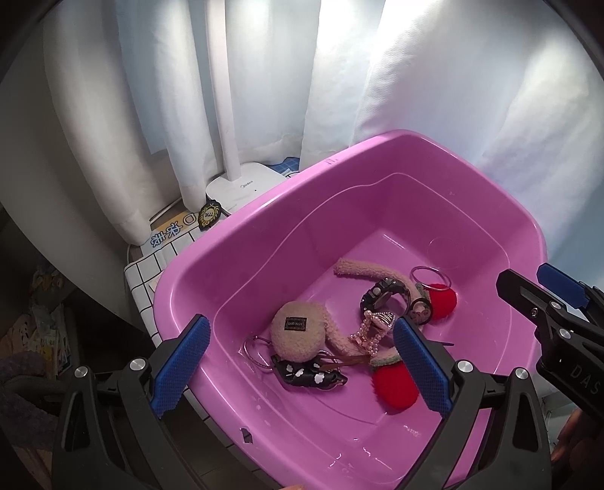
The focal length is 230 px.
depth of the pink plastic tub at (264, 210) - 17 cm
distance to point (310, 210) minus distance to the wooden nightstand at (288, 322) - not visible
